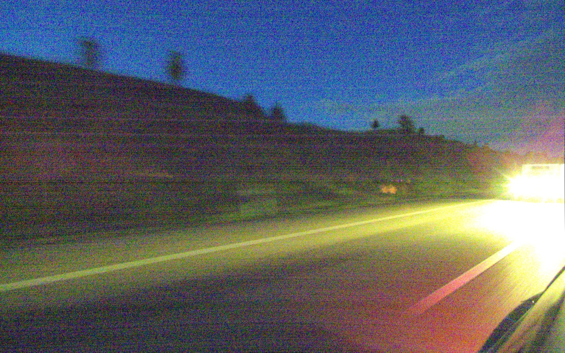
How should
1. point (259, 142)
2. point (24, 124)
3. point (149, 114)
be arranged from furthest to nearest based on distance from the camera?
point (259, 142) > point (149, 114) > point (24, 124)

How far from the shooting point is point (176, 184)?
13.7 metres

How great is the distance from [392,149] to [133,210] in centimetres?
3144

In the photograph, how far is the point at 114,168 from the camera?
42.3ft

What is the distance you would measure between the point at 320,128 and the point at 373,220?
70.5ft

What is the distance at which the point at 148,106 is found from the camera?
66.5ft

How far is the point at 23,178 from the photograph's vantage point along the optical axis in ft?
34.8

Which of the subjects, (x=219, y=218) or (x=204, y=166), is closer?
(x=219, y=218)

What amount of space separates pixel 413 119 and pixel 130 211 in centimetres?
4978

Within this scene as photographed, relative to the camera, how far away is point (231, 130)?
2181cm

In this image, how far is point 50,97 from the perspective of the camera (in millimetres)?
15979

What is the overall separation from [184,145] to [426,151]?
36583 millimetres

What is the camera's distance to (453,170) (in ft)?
128

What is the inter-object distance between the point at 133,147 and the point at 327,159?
576 inches

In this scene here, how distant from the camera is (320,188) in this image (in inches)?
759

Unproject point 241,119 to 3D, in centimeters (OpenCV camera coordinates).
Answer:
(-307, -426, 2429)

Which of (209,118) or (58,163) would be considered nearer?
(58,163)

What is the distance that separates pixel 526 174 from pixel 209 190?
65.9 ft

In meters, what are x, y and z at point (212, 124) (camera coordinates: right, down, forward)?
(-4.94, -3.46, 21.64)

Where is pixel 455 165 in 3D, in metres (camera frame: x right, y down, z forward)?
(25.24, -1.07, 41.74)

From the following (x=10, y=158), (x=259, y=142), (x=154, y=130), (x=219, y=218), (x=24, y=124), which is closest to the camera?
(x=219, y=218)

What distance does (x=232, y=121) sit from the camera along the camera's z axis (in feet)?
77.2

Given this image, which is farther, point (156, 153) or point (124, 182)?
point (156, 153)
